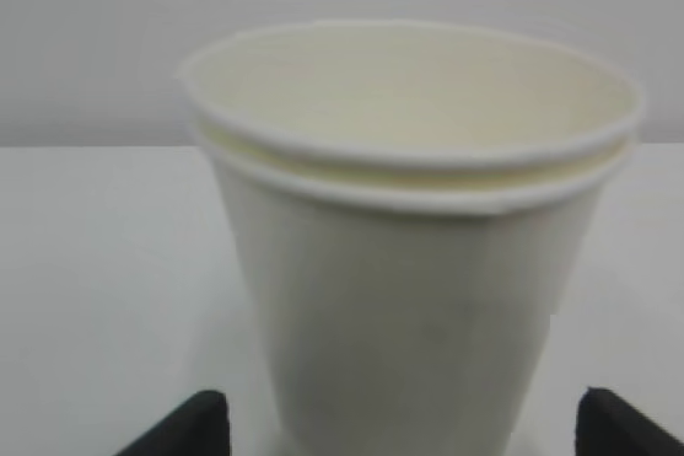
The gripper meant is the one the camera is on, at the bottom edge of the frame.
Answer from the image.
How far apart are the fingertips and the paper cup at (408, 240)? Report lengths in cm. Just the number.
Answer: 5.7
